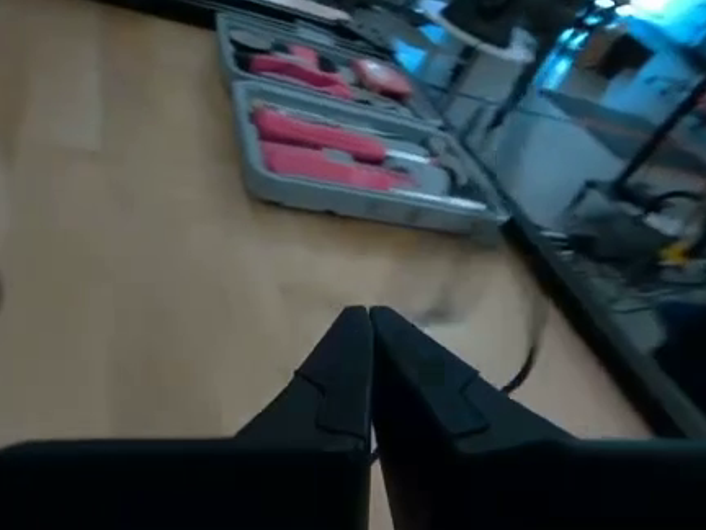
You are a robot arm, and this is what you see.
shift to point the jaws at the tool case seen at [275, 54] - left 5.0 centimeters; up 4.2 centimeters
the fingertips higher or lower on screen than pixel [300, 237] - lower
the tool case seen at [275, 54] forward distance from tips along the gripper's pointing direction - 40.6 centimeters
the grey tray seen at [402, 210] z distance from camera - 36.3 centimeters
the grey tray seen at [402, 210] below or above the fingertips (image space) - above
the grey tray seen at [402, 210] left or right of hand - right
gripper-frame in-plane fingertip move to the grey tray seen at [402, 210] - right 4.7 centimeters; down 5.4 centimeters
